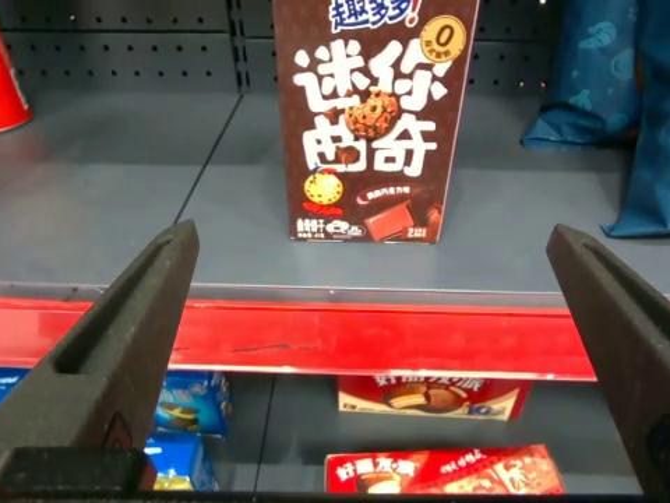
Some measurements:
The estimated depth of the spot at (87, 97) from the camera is 472 mm.
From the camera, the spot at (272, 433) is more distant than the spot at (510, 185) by 279 mm.
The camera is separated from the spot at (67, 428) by 66 mm.
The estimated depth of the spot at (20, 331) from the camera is 259 mm.
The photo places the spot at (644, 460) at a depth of 83 mm.
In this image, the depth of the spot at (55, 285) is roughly 259 mm.
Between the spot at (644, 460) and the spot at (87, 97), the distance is 537 mm.
